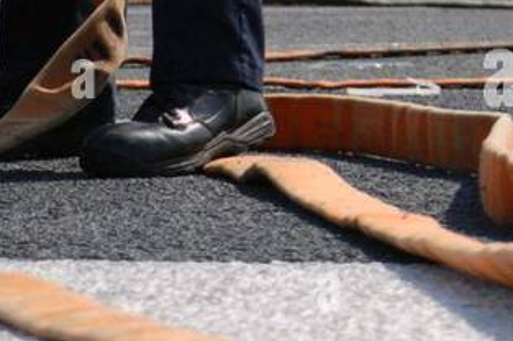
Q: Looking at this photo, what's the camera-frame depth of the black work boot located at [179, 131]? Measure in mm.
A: 4898mm
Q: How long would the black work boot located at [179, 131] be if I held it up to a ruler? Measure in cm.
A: 27.4cm
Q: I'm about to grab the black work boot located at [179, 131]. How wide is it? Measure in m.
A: 0.126m
